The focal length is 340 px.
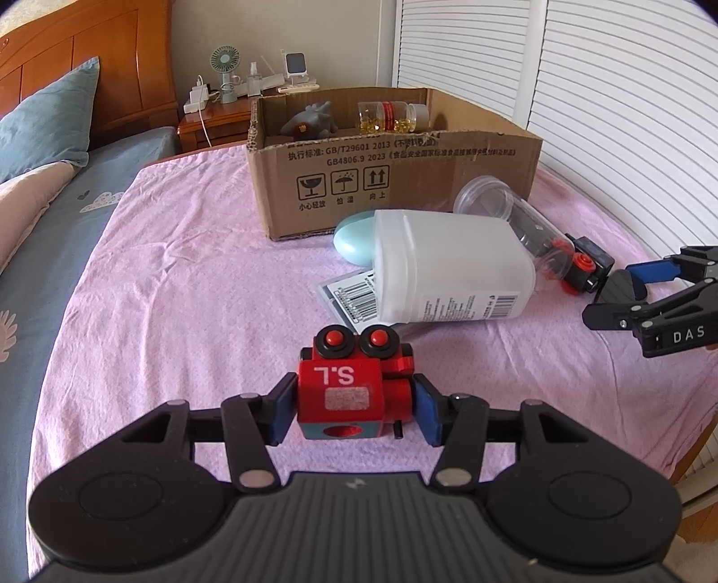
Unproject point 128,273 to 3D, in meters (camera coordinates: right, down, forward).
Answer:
(-0.187, -0.023, 0.229)

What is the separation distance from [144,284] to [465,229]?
22.6 cm

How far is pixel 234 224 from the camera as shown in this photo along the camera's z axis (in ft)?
0.876

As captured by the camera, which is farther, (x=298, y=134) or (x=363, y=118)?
(x=363, y=118)

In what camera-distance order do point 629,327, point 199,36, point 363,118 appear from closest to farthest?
point 629,327, point 363,118, point 199,36

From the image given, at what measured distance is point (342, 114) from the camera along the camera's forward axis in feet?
1.341

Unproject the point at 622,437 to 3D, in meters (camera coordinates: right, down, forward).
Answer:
(0.154, 0.078, 0.134)

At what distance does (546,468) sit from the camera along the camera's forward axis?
0.184 feet

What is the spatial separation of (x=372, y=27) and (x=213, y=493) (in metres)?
1.478

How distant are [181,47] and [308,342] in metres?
1.279

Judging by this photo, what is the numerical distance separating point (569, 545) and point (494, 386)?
0.443ft

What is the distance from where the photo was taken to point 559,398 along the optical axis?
0.157m

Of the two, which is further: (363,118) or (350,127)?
(350,127)

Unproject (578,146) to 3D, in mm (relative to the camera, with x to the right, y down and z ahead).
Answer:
(426, -295, 481)

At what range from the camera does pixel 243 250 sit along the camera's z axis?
0.802ft

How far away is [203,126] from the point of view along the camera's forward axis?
0.764 metres

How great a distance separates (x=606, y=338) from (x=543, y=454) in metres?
0.183

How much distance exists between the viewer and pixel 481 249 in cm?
16.3

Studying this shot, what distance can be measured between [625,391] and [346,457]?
0.578 feet

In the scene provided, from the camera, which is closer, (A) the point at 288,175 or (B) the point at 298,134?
(A) the point at 288,175

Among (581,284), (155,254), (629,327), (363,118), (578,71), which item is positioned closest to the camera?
(629,327)

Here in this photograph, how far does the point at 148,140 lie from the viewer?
2.441ft

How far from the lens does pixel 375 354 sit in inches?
5.51
